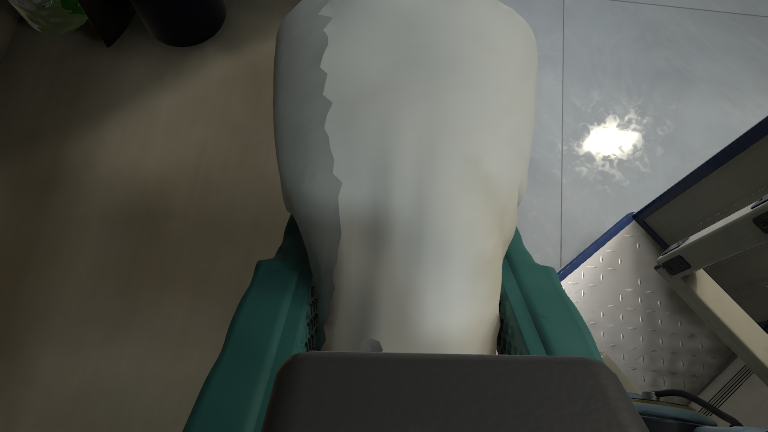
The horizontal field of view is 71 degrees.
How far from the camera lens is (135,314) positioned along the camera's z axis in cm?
43.9

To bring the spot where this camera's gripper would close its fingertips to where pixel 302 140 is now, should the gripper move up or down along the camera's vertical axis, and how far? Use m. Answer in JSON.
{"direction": "up", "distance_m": 0.022}

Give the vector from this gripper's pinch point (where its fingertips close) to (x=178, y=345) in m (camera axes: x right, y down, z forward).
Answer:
(-0.169, 0.100, 0.263)

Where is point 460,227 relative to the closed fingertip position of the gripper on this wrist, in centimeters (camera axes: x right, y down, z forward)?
(1.1, -0.1, -5.4)

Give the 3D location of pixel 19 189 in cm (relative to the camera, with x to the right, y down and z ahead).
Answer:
(-32.0, -2.3, 47.3)

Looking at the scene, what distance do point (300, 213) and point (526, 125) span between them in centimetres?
6.1

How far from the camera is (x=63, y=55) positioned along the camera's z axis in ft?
1.71

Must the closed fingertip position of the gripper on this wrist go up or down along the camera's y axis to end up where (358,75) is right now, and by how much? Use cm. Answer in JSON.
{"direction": "up", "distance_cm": 3.7}

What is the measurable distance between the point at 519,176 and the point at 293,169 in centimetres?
5.5

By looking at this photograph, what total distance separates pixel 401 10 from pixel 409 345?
0.266 ft

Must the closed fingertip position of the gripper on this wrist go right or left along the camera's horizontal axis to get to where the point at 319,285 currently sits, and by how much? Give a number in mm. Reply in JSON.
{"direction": "left", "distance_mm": 19}

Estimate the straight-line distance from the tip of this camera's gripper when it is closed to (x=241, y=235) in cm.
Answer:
32.1

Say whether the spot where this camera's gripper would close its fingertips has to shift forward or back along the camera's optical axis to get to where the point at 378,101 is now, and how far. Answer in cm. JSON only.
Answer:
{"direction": "back", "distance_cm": 4.4}

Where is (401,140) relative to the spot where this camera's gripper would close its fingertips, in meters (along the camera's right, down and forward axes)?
(-0.001, -0.020, -0.049)

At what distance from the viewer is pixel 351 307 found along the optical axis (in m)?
0.11

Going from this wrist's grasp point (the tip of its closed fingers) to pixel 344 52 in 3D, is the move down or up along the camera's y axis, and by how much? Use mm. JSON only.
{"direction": "up", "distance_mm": 44}

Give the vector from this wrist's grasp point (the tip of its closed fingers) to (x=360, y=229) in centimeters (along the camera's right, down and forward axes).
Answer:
(-1.0, -0.1, -5.1)

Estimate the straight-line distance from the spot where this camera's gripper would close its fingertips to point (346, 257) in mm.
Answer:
54

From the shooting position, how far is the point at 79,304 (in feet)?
1.45

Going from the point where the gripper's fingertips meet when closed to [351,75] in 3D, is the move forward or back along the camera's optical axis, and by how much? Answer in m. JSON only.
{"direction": "back", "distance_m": 0.038}
